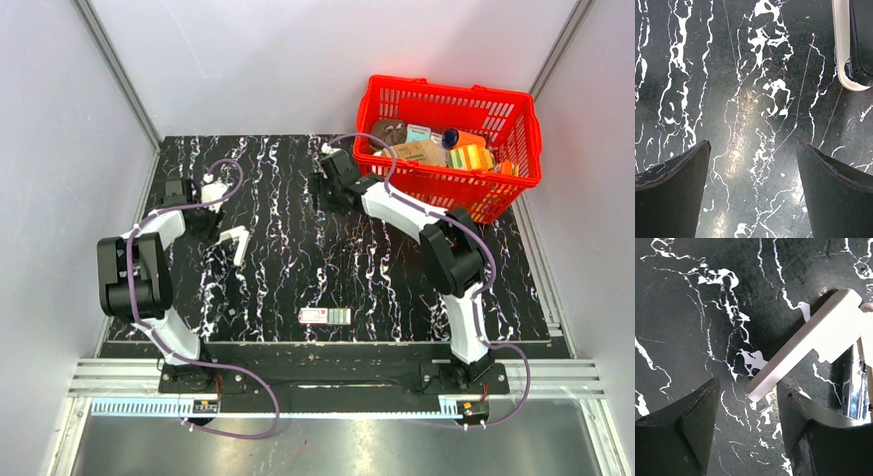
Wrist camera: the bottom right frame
From the camera's point of view, which is nearer: the shiny metal strip at pixel column 855, row 386 or pixel column 721, row 398? The shiny metal strip at pixel column 855, row 386
From the camera's point of view, which is nearer: pixel column 796, row 325 or pixel column 754, row 407? Pixel column 796, row 325
From the camera's point of view, which is nearer: pixel column 801, row 395 or pixel column 812, row 457? Pixel column 812, row 457
What depth does the camera see pixel column 766, row 316 at? 154 mm
